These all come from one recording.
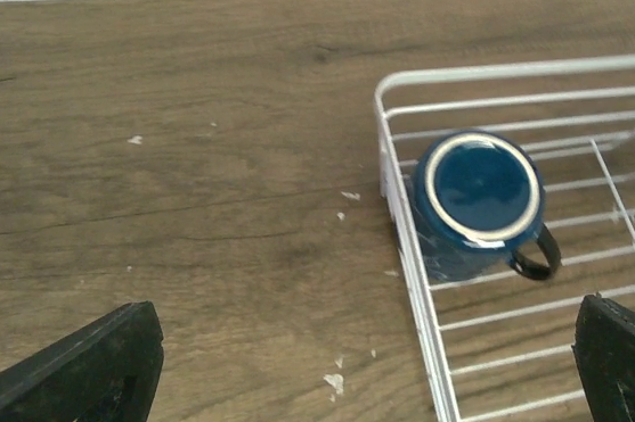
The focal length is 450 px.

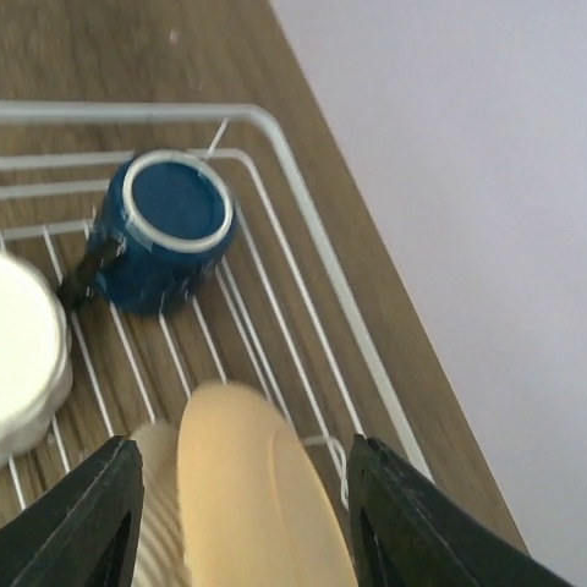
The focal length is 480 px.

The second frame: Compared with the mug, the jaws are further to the right in the image.
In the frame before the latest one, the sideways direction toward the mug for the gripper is right.
